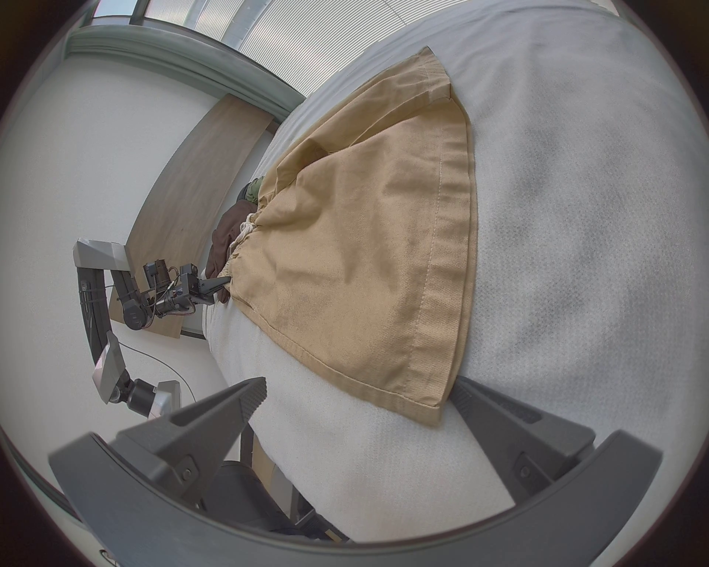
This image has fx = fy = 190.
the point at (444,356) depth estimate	0.085 m
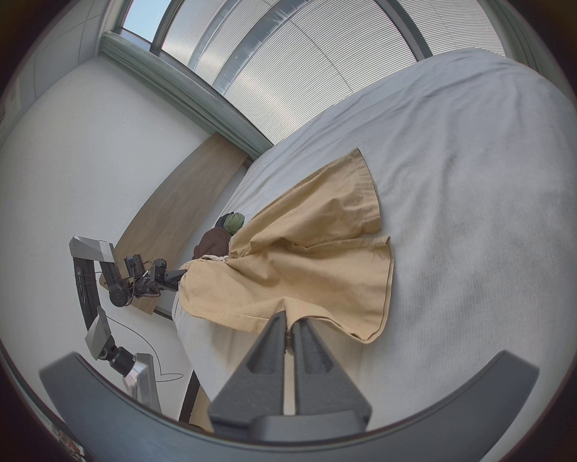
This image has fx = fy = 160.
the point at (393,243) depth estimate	0.172 m
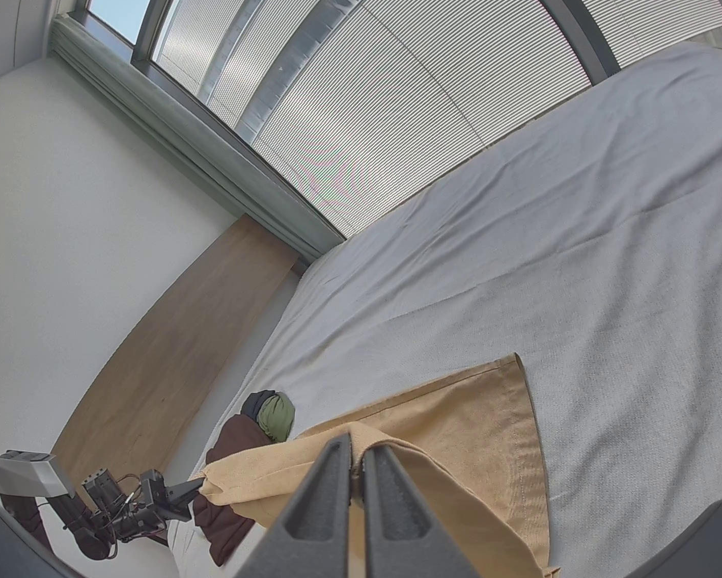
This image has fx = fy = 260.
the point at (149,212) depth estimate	1.034 m
